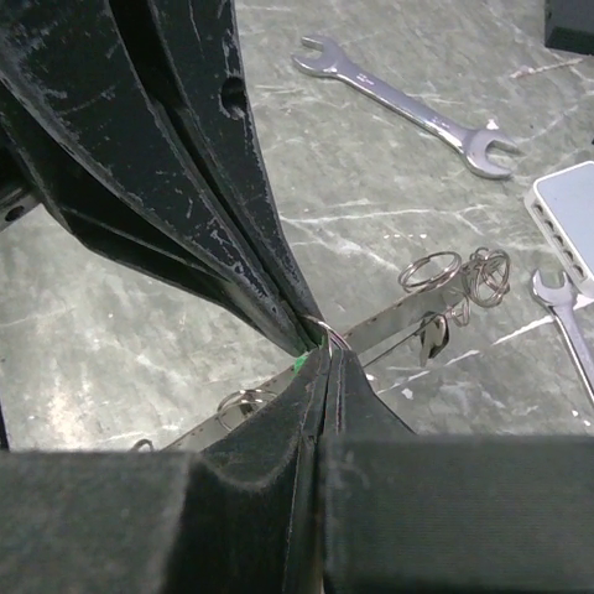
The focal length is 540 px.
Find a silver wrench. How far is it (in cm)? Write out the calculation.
Pixel: (329, 67)
Endpoints: (313, 56), (486, 152)
Apparent size = sqrt((486 - 313)**2 + (152 - 56)**2) = 198 px
Actual size ~ 18.0 cm
Distance from the camera = focal length * actual size / apparent size = 540 * 18.0 / 198 = 49.1 cm
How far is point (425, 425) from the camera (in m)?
0.372
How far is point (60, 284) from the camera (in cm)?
38.7
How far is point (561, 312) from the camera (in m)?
0.413
